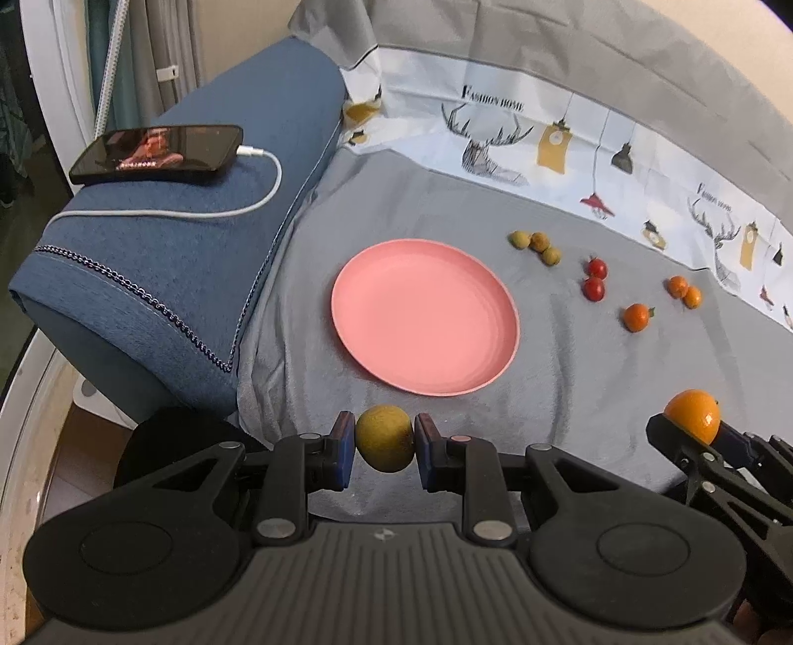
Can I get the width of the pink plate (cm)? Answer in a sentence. It measures about 20.1 centimetres.
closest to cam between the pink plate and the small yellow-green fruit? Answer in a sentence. The small yellow-green fruit is nearer the lens.
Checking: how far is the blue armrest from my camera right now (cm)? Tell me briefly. Roughly 24.6 centimetres.
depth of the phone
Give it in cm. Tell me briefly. Estimated at 24.3 centimetres.
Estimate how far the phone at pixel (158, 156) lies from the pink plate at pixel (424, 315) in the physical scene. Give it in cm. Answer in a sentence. It comes to 30.9 centimetres.
